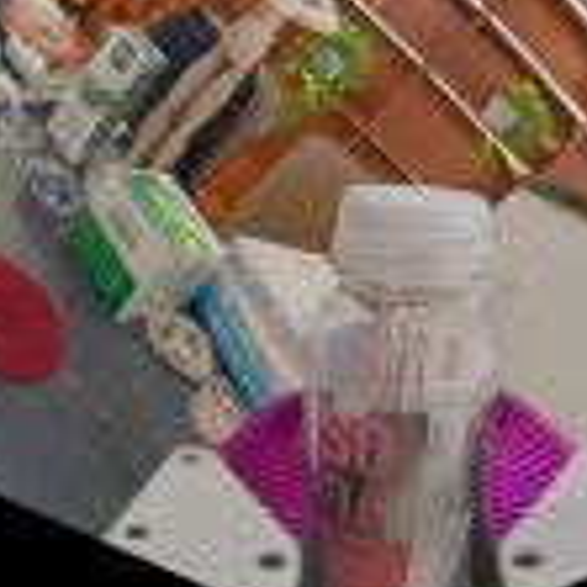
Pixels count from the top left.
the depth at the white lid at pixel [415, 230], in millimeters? 85
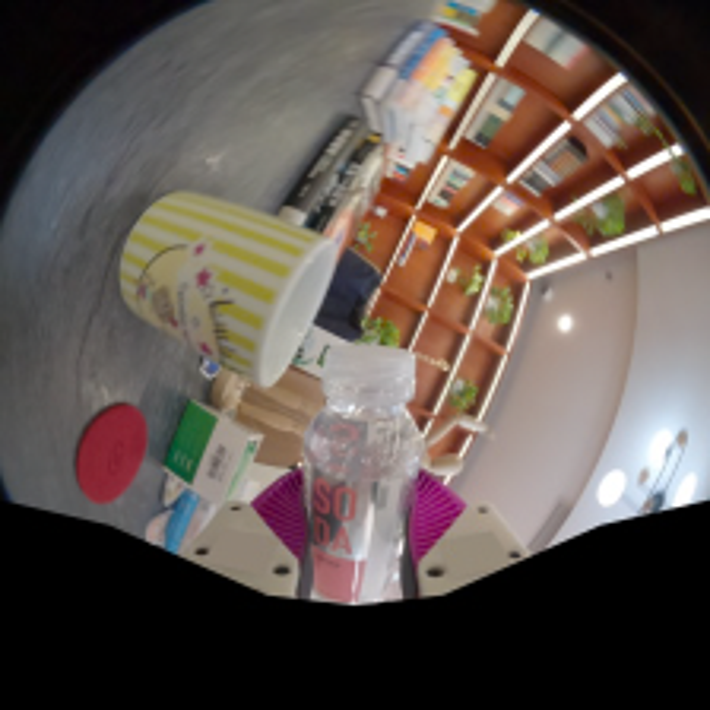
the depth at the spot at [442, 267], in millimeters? 2294
